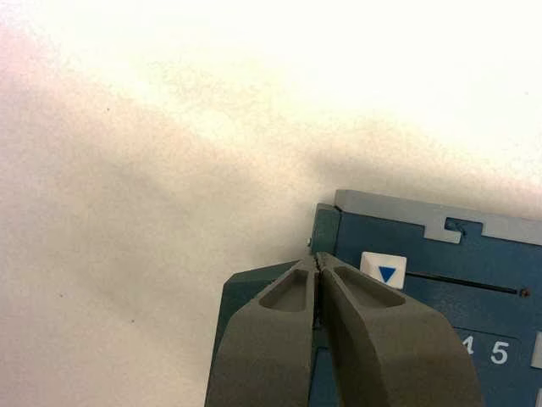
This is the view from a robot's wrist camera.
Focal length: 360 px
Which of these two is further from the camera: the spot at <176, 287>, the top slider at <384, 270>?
Of the spot at <176, 287> and the top slider at <384, 270>, the one with the larger depth is the spot at <176, 287>.
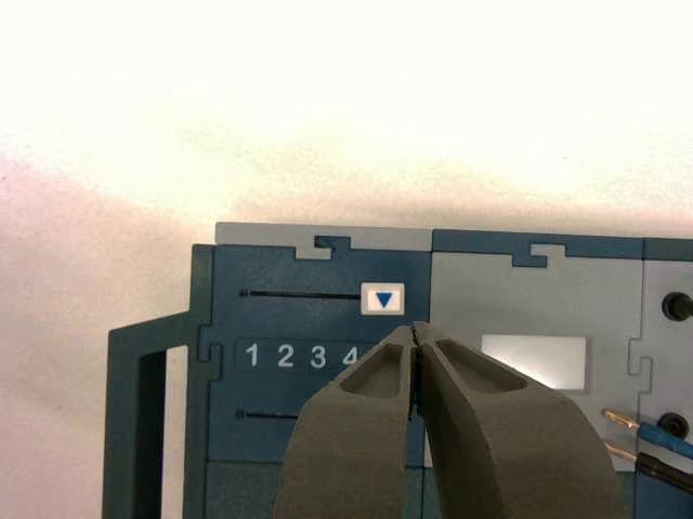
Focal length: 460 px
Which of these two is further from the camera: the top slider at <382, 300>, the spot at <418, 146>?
Of the top slider at <382, 300> and the spot at <418, 146>, the one with the larger depth is the spot at <418, 146>.
